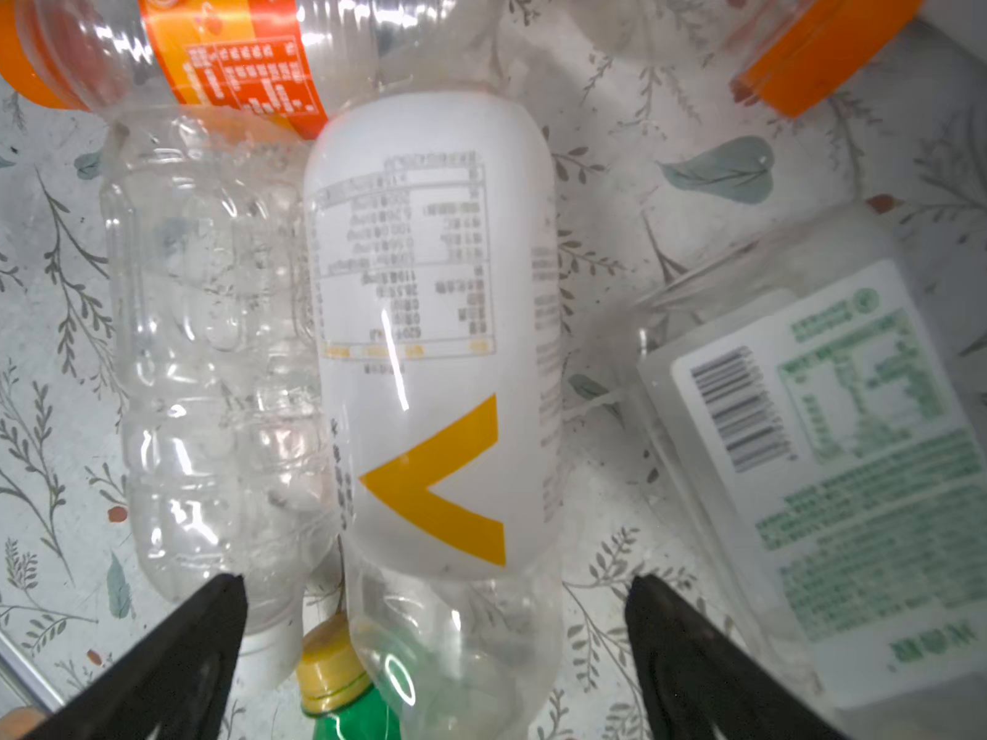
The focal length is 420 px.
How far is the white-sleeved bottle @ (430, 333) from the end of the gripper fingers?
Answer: 2.2 in
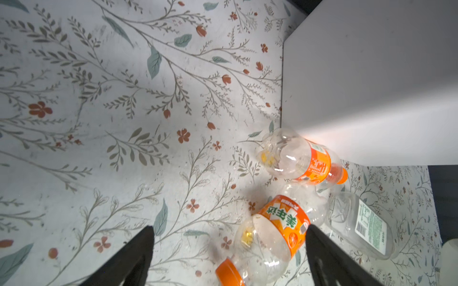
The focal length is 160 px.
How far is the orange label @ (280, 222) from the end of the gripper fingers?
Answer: 4.1 in
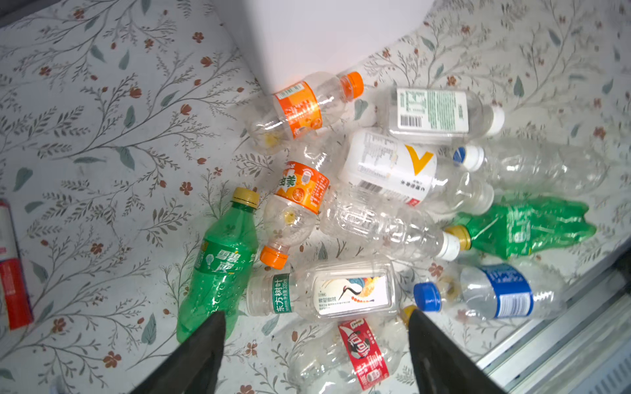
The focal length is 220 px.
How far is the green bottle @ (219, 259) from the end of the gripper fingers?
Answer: 6.6 in
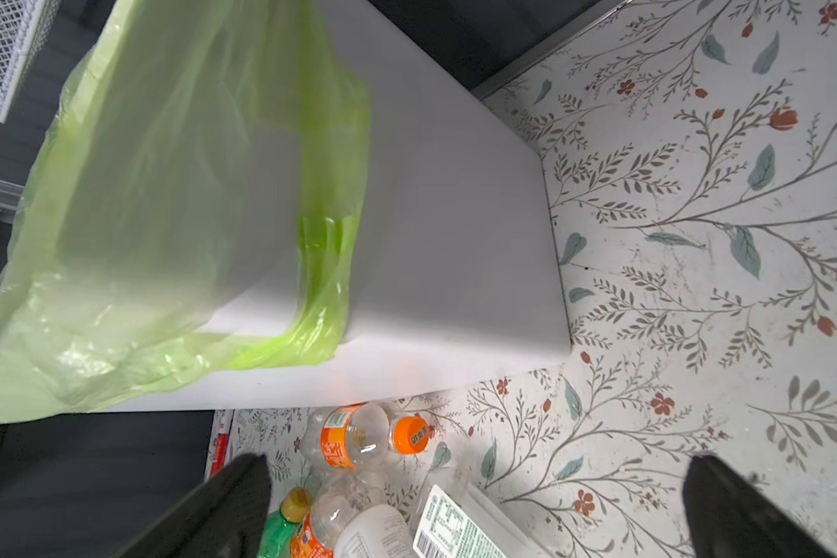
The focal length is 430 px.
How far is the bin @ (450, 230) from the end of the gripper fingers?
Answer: 7.0 in
